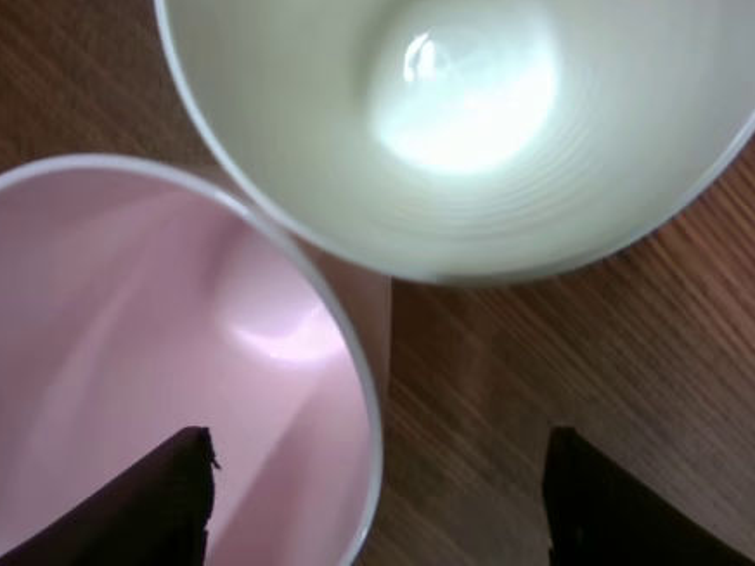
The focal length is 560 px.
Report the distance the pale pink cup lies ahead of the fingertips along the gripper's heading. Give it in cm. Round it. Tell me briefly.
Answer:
4 cm from the fingertips.
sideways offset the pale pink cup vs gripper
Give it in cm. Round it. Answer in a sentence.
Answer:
My estimate is 6 cm left.
